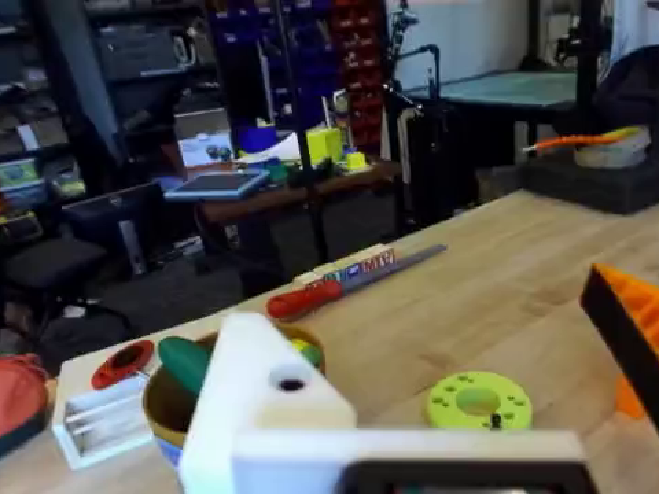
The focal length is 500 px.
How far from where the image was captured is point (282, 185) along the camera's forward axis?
1646 mm

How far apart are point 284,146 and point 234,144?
33.7cm

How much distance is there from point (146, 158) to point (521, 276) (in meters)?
3.175

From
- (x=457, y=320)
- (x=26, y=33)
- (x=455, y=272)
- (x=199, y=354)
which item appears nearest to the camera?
(x=199, y=354)

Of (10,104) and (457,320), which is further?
(10,104)

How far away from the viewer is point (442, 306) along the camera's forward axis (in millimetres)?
616

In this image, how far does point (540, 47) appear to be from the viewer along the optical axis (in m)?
2.158

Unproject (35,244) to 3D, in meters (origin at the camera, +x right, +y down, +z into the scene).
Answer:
(-1.484, -0.010, 2.605)

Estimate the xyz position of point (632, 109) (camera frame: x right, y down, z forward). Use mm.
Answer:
(904, -412, 1453)

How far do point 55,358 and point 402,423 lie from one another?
2.264 m

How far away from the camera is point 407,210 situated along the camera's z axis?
3203 millimetres

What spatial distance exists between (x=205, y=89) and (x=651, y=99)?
2.640 metres

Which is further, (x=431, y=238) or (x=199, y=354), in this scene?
(x=431, y=238)

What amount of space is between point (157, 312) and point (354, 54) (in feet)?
6.616

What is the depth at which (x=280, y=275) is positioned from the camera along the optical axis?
1.709 meters

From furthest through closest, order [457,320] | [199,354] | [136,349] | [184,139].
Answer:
[184,139]
[457,320]
[136,349]
[199,354]

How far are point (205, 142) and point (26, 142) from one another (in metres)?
1.736

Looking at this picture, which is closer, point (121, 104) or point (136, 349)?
point (136, 349)

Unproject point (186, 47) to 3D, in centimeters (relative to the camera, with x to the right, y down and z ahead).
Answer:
(-90.6, -126.6, 323.6)

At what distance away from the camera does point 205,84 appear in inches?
131.06

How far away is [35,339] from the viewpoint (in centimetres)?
223.9

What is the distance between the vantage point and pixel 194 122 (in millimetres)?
2043

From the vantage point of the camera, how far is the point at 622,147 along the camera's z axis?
0.817m
